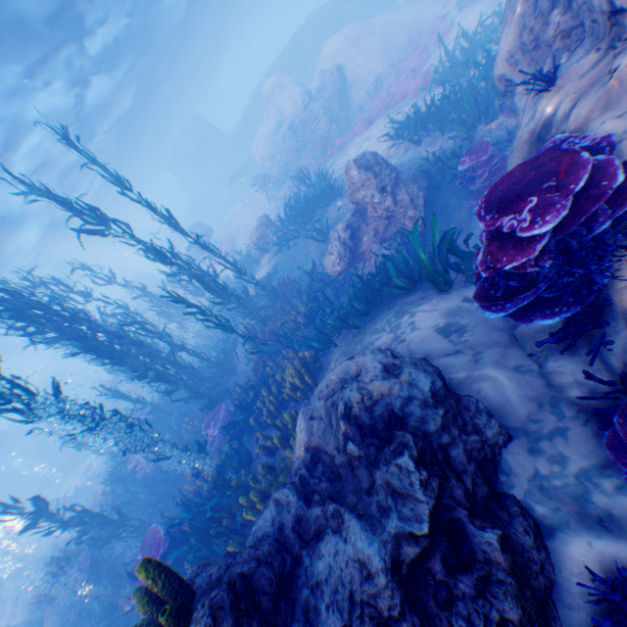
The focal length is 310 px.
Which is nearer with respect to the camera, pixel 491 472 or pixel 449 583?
pixel 449 583

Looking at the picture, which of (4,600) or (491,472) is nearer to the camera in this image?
(491,472)

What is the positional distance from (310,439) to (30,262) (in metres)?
33.3

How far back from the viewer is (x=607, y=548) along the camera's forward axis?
2.43 m

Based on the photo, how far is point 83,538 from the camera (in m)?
8.41

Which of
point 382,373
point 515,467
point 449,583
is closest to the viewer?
point 449,583

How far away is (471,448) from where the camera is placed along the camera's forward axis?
3.12 metres

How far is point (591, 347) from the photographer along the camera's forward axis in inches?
111

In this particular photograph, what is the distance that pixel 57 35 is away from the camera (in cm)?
1325

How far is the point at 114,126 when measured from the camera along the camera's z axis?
2428cm

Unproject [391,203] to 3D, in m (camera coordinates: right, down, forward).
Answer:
(2.08, -2.95, 8.39)

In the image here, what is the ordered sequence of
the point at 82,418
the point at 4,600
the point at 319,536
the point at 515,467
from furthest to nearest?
the point at 4,600 > the point at 82,418 > the point at 319,536 > the point at 515,467

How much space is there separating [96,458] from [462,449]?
2616 centimetres

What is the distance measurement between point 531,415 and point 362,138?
14.9 meters

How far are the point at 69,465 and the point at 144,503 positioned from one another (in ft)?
72.5

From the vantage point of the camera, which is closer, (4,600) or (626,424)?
(626,424)

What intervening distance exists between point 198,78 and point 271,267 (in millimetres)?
35910

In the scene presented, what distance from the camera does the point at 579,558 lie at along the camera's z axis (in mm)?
2475

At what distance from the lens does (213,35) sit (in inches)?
1246

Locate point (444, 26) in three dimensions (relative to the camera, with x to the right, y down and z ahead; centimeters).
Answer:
(661, -1448, 1584)

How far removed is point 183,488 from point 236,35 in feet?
168

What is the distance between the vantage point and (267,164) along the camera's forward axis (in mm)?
27828

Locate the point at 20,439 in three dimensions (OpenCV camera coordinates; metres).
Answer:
(-27.46, 11.78, 29.34)
